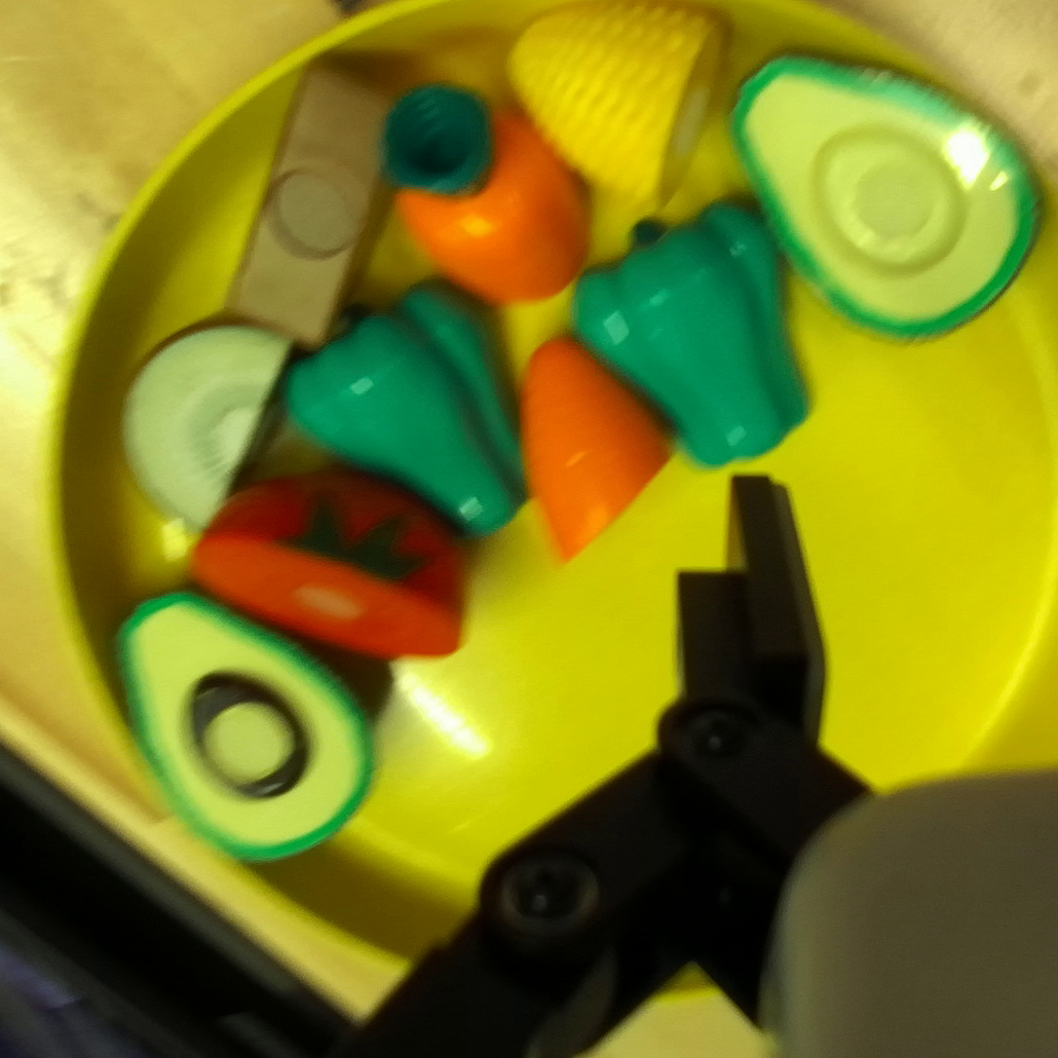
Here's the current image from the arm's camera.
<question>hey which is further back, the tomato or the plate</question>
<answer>plate</answer>
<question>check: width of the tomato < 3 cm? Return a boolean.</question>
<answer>False</answer>
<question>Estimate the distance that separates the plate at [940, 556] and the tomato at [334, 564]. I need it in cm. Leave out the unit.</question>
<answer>14.9</answer>
